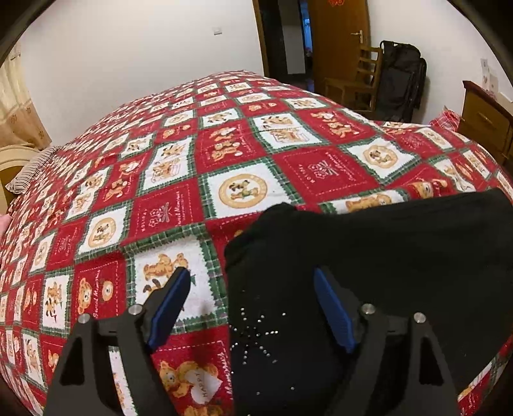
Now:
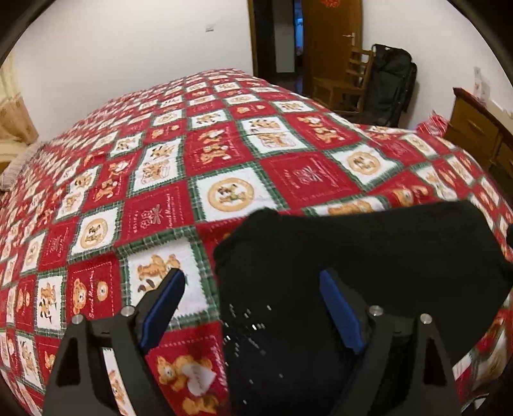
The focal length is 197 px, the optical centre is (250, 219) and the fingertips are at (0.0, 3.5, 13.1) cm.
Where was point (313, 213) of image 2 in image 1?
[330, 208]
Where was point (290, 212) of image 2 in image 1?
[305, 206]
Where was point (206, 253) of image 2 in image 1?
[215, 251]
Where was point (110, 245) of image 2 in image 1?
[117, 244]
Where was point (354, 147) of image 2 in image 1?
[369, 141]
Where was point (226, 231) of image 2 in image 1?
[237, 228]
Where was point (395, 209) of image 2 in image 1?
[416, 201]
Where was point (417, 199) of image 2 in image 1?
[437, 192]
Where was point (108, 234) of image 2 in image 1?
[116, 233]
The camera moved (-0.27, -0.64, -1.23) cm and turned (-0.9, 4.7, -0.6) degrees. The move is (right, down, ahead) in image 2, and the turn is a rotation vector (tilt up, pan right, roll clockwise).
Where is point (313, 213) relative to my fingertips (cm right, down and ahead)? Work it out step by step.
In image 1: (330, 208)
Lens distortion: small
With the camera's turn undone = (330, 208) rotated by (0.9, -4.7, 0.6) degrees = (312, 206)
Disparity in y = 206 - 213 = -7 px, too small to triangulate
Estimated depth ~ 16.8 cm
Right of the camera ~ 5.6 cm
Down from the camera ~ -0.5 cm
Offset = (right, down, depth) - fingertips = (5.6, -0.5, 16.8) - (0.0, 3.5, 13.1) = (5.6, -4.0, 3.7) cm
Would closing now pinch that exact spot? no
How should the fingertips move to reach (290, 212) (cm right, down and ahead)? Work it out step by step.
In image 1: (305, 206)
Lens distortion: small
With the camera's turn undone = (305, 206) rotated by (0.9, -4.7, 0.6) degrees = (288, 204)
Disparity in y = 204 - 212 = -8 px, too small to triangulate
Estimated depth ~ 18.3 cm
Right of the camera = (x - centre x) * depth / focal length = (290 - 250) * 18.3 / 197 = 3.7 cm
Down from the camera = (y - centre y) * depth / focal length = (212 - 219) * 18.3 / 197 = -0.7 cm
Offset = (right, down, depth) - fingertips = (3.7, -0.7, 18.3) - (0.0, 3.5, 13.1) = (3.7, -4.2, 5.2) cm
Would closing now pinch that exact spot? no
